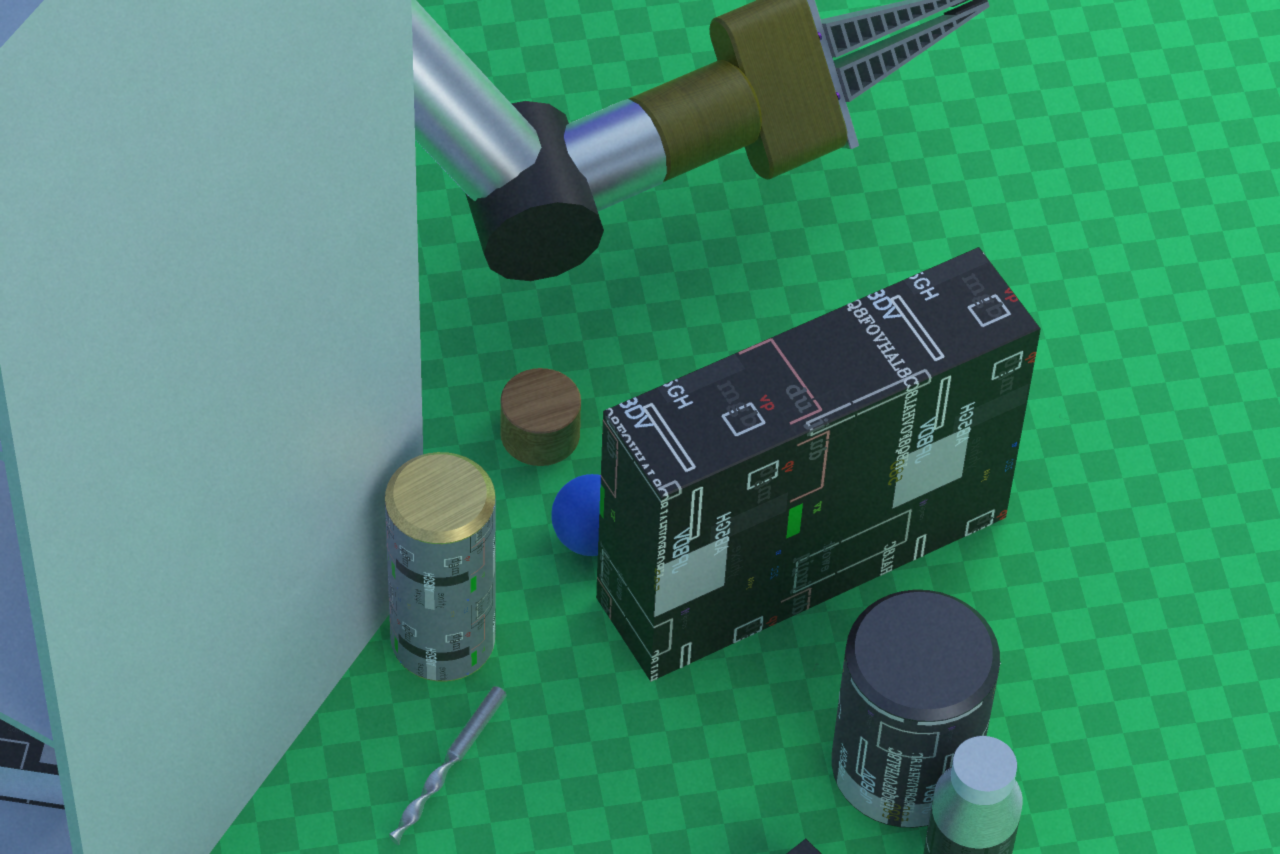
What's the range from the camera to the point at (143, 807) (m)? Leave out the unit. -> 1.87
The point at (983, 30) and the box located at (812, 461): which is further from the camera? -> point at (983, 30)
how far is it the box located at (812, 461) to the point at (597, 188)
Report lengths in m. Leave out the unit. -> 0.22
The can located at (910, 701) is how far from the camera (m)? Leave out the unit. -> 1.91
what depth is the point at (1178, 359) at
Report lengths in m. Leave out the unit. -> 2.17
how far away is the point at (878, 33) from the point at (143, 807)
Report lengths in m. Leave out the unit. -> 0.61
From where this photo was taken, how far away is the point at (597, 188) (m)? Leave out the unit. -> 2.09
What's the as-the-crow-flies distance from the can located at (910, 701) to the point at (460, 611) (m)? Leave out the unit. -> 0.23
